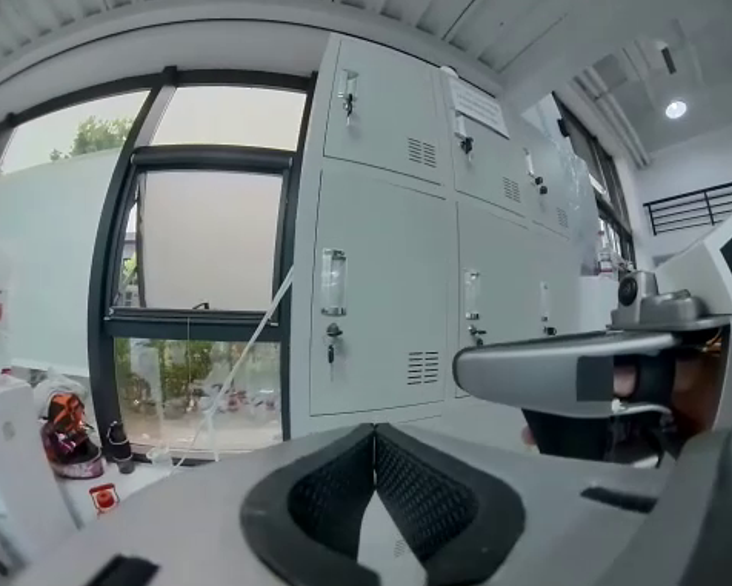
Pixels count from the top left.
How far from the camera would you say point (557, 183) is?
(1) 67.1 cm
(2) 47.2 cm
1
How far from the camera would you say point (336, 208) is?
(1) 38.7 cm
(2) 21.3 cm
1
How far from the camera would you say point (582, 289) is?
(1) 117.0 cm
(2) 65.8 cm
2
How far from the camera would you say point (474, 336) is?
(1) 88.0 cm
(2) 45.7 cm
2
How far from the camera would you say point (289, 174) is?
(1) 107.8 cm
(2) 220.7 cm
1
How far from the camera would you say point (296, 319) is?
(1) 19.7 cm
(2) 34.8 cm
2
